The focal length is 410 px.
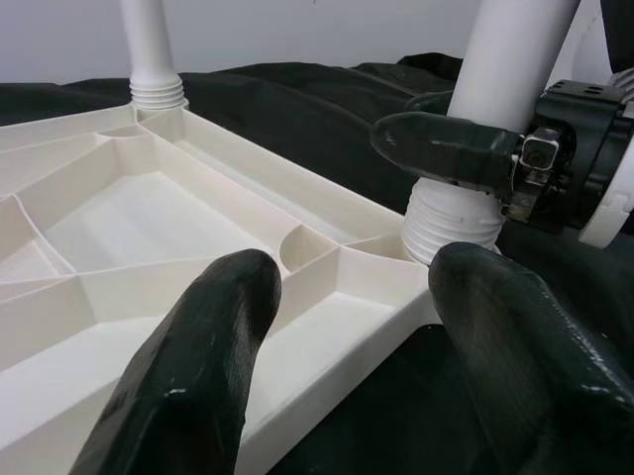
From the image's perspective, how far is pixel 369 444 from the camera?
0.564 feet

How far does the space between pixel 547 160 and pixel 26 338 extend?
9.10 inches

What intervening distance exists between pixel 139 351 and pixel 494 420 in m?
0.062

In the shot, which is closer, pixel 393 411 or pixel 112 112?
pixel 393 411

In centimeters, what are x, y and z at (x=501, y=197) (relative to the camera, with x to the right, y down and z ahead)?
(7.7, -1.6, 17.1)

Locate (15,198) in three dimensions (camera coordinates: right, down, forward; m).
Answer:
(-0.184, -0.023, 0.243)

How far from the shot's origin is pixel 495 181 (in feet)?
0.544

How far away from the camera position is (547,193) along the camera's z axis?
6.40 inches

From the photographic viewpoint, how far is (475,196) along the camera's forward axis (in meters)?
0.190

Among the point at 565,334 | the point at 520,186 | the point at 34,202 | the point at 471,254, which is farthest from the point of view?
the point at 34,202

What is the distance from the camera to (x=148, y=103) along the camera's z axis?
0.352 metres

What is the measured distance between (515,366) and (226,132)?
1.010ft

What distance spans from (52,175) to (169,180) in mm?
78

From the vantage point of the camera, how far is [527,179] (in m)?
0.160

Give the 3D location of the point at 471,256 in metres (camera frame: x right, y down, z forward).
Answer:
(0.033, 0.004, 0.088)

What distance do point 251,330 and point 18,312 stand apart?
5.96 inches

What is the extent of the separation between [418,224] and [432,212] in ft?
0.039

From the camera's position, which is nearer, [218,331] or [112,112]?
[218,331]

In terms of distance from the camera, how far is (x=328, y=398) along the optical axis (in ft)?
0.573

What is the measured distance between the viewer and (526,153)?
156mm

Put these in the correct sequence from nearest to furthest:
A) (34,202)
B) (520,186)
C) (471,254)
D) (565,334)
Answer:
(565,334) < (471,254) < (520,186) < (34,202)

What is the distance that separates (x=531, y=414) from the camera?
6.2 cm

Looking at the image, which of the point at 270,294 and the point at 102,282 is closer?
the point at 270,294
